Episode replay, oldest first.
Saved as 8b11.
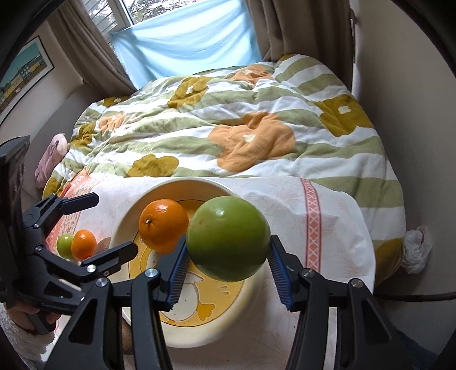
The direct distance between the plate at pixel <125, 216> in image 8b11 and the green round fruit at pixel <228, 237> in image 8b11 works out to 18.9 cm.
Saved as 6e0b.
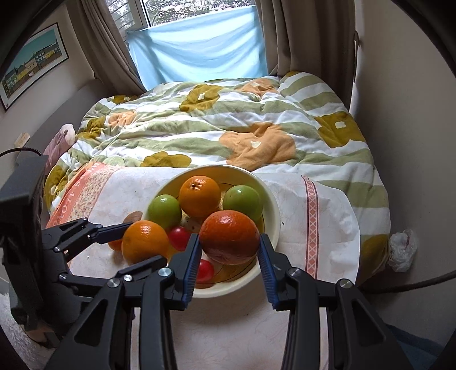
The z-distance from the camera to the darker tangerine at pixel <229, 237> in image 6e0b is 9.6 cm.
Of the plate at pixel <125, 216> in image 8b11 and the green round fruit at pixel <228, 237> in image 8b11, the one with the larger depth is the plate.
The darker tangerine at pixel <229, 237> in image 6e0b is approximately 3.7 cm in width.
